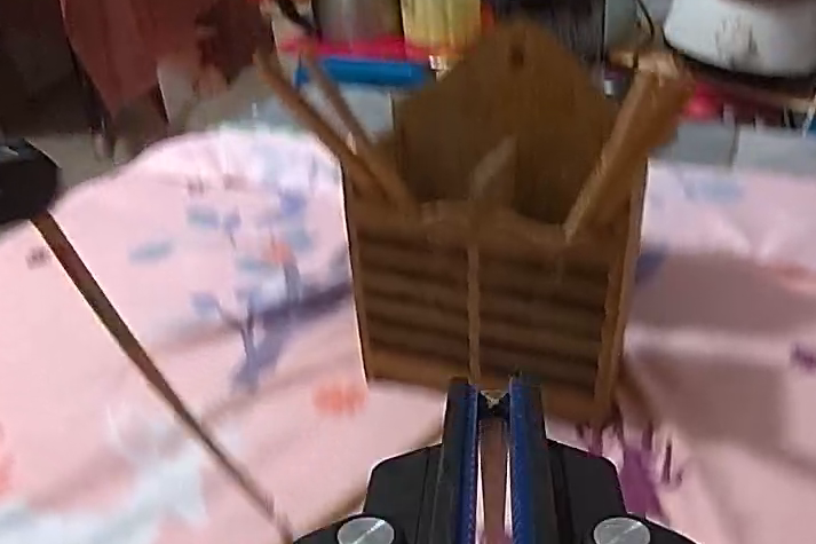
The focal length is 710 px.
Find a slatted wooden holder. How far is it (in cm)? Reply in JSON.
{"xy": [472, 278], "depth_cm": 35.0}
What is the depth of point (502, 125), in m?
0.373
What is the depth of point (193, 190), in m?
0.631
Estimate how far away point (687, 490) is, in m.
0.317
